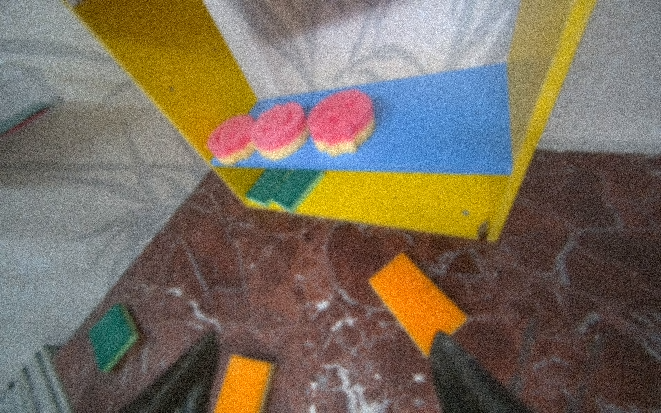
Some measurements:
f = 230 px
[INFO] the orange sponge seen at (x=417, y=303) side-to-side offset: 0.13 meters right.
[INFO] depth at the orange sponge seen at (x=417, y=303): 0.32 meters.
